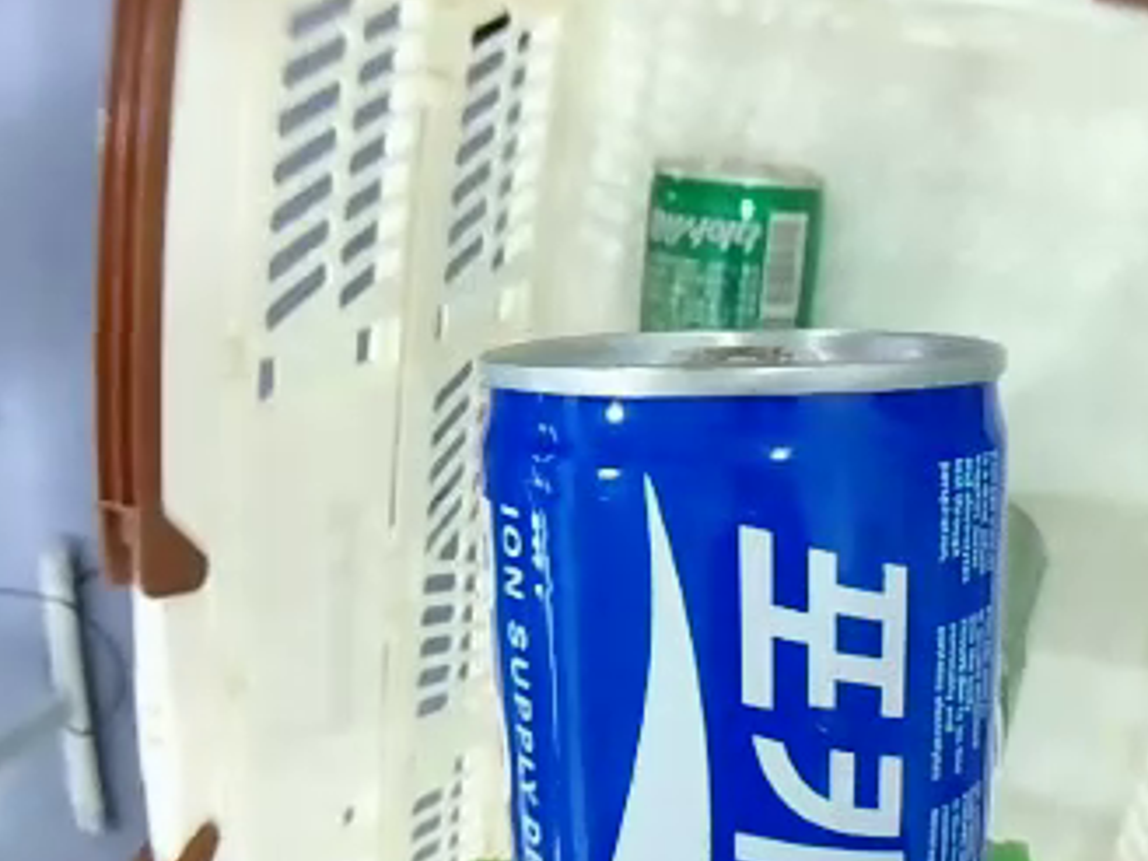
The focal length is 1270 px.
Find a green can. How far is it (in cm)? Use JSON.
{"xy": [729, 250], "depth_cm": 34.6}
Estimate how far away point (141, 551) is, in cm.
24.8
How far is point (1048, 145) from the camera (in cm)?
35.9
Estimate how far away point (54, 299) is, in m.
1.565
